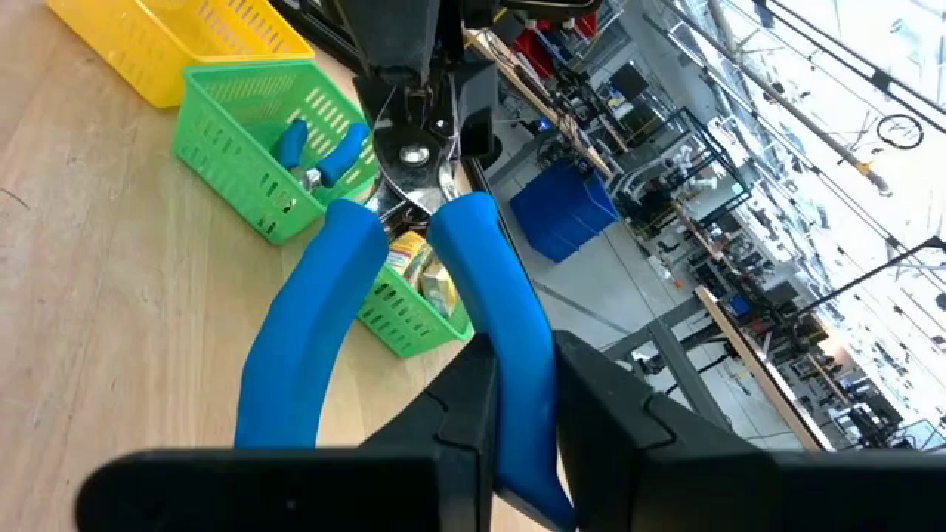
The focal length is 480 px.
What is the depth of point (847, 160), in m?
3.833
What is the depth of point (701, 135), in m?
4.638
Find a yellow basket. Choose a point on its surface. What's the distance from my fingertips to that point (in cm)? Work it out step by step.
Where the fingertips would meet: pixel (522, 351), depth ≈ 10.9 cm
Yellow basket: pixel (152, 36), depth ≈ 28.1 cm
Ahead = object depth - fingertip depth = 28.1 - 10.9 = 17.2 cm
Right of the fingertips ≈ -20.2 cm
Down from the fingertips ≈ -15.7 cm
Straight-line distance = √(ahead² + right² + down²) = √(17.2² + (-20.2)² + (-15.7)²) = 30.8 cm
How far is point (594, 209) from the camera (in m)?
3.341
